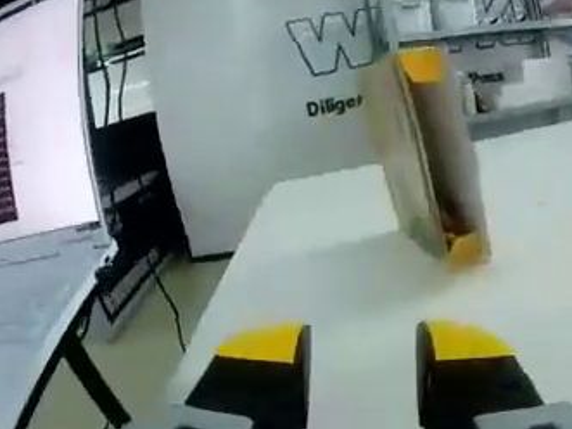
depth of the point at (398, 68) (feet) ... 1.0
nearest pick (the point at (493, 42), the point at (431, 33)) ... point at (431, 33)
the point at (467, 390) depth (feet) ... 0.2
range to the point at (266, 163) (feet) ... 9.0
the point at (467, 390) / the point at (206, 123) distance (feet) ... 8.8
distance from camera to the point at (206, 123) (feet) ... 8.5
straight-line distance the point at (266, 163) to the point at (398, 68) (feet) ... 8.1
